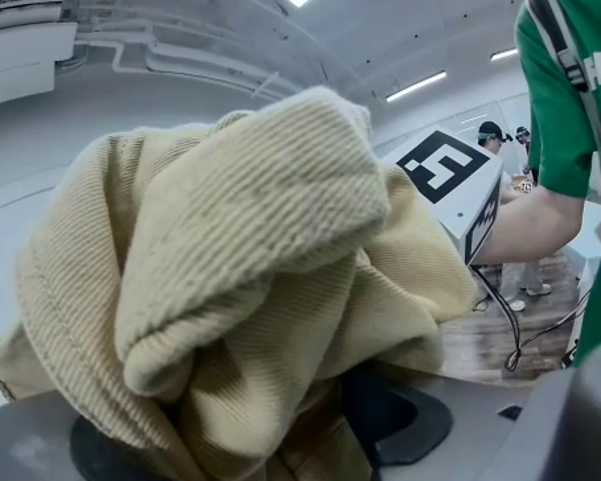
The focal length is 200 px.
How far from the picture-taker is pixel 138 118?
1.189m

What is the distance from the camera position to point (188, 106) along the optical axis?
1590 mm

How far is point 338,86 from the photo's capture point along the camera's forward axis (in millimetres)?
3500

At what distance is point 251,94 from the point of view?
185.8 cm

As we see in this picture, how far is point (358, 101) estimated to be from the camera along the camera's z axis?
3.968m

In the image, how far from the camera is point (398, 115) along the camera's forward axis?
406.5cm

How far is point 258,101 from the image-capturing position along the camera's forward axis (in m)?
2.449

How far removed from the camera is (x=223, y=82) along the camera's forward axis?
1.532m
